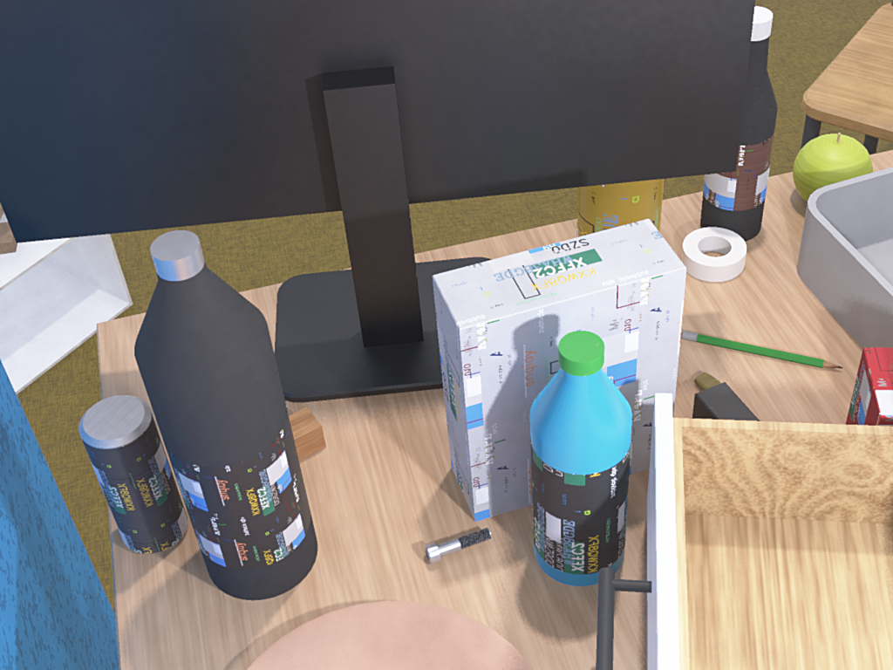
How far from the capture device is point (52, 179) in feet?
3.221

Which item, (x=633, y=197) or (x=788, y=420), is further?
(x=633, y=197)

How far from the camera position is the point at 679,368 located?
41.93 inches

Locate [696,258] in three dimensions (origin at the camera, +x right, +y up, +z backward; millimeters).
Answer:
(237, 72, -1143)

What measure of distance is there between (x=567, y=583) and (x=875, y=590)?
0.725ft

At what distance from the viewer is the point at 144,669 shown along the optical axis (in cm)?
87.8

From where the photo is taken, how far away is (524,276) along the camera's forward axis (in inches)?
33.38

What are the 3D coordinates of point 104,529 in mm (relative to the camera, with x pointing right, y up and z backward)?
(-588, -335, -2068)

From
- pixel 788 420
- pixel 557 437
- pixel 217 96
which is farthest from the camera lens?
pixel 788 420

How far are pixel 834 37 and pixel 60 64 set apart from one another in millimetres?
2585

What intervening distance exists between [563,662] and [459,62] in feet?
1.504

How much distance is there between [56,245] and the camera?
2.280 meters

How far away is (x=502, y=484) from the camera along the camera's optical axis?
0.936 meters

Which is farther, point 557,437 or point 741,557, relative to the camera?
point 741,557

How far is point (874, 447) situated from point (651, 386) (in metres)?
0.165

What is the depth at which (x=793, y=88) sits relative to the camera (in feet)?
9.592

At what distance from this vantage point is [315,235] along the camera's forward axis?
2627 millimetres
